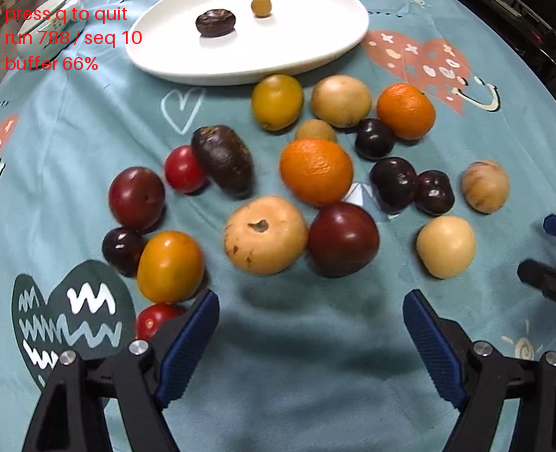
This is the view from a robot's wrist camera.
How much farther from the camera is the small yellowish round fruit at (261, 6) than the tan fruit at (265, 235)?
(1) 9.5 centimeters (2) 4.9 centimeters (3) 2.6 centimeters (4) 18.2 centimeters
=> (1) 9.5 centimeters
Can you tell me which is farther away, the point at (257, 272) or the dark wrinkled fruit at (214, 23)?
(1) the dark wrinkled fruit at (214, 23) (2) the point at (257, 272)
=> (1) the dark wrinkled fruit at (214, 23)
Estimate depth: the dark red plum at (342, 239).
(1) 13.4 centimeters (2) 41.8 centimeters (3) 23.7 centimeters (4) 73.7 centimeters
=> (1) 13.4 centimeters
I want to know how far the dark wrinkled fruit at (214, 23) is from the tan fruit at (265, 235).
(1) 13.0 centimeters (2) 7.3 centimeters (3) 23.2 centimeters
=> (3) 23.2 centimeters
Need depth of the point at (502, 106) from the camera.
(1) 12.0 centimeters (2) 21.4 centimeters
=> (2) 21.4 centimeters
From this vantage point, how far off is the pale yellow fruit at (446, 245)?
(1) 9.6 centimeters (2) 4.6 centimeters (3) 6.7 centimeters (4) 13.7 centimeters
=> (4) 13.7 centimeters
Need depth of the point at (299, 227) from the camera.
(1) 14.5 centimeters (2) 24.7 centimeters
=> (1) 14.5 centimeters
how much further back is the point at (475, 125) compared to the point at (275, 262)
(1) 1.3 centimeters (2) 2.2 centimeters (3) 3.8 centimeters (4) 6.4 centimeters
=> (4) 6.4 centimeters
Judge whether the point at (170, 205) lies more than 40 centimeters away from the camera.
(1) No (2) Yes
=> (1) No
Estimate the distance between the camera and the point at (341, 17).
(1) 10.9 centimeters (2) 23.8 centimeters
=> (2) 23.8 centimeters
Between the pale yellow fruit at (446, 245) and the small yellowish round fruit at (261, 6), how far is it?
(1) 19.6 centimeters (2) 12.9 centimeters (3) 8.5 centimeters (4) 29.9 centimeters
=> (4) 29.9 centimeters
